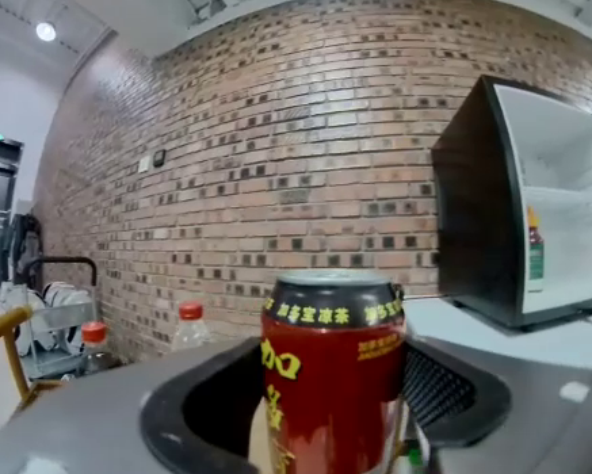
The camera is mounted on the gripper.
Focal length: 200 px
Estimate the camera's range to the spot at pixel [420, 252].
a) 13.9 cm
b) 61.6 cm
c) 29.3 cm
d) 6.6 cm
b) 61.6 cm

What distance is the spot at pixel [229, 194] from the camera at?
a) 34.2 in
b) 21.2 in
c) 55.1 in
a) 34.2 in

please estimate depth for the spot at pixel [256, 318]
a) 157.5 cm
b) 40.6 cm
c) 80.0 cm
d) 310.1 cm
c) 80.0 cm

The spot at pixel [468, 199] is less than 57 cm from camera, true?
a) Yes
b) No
a) Yes

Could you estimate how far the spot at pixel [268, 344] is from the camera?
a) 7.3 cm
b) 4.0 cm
a) 7.3 cm

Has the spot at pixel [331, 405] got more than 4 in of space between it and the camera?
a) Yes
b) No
b) No

